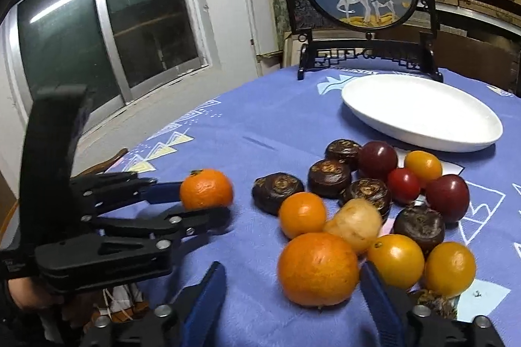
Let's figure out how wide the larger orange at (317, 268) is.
4.3 cm.
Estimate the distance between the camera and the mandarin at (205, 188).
16.4 cm.
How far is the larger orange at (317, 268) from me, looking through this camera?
10.8 cm.
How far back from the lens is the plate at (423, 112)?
30.4 cm.
